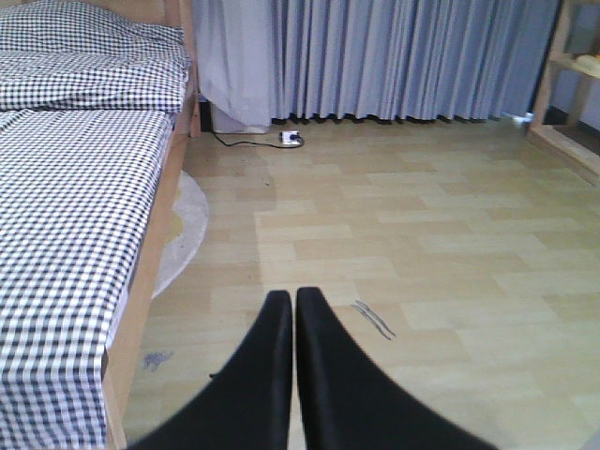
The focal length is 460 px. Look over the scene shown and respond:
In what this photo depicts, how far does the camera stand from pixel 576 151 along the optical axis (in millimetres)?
2490

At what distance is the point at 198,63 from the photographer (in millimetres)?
2525

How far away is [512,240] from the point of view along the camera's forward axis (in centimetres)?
185.8

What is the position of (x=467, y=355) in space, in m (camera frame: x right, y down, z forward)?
(0.505, 0.428, 1.328)

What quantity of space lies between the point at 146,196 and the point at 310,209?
38.96 inches

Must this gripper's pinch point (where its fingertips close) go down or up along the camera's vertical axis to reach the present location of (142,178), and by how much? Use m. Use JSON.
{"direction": "up", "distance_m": 0.097}

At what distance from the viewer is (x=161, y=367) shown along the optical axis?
124.3 cm

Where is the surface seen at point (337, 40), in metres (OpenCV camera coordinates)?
(0.277, -0.963, 2.722)

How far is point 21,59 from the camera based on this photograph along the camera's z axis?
1758mm

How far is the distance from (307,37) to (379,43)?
43.5 centimetres

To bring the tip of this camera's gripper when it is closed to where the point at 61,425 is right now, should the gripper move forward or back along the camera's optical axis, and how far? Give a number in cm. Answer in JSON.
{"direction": "forward", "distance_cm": 60.8}

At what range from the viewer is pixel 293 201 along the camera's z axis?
2.06 m

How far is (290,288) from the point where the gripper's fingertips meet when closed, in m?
1.45

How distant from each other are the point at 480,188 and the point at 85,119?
5.720ft

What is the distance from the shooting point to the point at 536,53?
9.430 ft

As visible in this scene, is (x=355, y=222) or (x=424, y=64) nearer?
(x=355, y=222)

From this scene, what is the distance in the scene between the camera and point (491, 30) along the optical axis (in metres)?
2.78

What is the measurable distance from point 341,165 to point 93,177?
1.50m

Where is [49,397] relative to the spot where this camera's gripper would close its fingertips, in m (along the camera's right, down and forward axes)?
(-0.360, 0.259, 0.580)

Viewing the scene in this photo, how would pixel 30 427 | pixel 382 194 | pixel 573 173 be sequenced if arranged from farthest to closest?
pixel 573 173
pixel 382 194
pixel 30 427

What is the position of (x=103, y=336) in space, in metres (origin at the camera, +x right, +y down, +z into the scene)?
(-0.290, 0.204, 0.729)

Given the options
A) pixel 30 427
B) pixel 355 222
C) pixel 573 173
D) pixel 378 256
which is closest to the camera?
pixel 30 427

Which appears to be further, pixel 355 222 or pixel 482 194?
pixel 482 194

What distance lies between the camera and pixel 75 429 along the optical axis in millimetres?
736

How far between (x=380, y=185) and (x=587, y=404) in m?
1.25

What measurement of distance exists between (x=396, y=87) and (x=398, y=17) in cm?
40.3

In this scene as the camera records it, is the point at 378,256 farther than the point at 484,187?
No
